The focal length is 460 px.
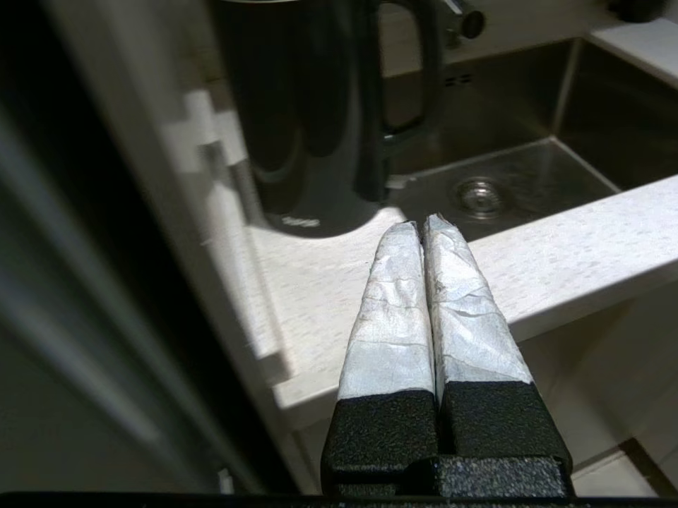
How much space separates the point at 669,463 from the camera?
92.2 cm

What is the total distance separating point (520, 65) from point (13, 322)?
0.846 m

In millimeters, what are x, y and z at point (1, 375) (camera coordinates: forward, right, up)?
(147, -102, -37)

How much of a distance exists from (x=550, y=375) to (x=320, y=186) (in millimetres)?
360

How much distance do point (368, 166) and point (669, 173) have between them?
567 millimetres

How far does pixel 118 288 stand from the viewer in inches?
8.63

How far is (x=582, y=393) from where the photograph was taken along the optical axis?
62.8 centimetres

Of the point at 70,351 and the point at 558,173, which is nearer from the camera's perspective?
the point at 70,351

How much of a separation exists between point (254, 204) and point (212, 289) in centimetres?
26.4

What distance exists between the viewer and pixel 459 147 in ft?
2.834

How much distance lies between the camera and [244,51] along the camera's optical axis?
1.137 feet

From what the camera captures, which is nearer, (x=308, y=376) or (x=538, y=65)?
(x=308, y=376)

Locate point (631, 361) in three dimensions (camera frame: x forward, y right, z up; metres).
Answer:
(0.607, 0.409, -0.151)

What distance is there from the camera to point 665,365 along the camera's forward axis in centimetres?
68.7

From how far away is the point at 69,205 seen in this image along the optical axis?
0.646ft

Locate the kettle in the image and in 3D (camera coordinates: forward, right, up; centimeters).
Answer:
(311, 113), at (37.7, -2.1, 11.5)

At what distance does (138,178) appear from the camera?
0.202m
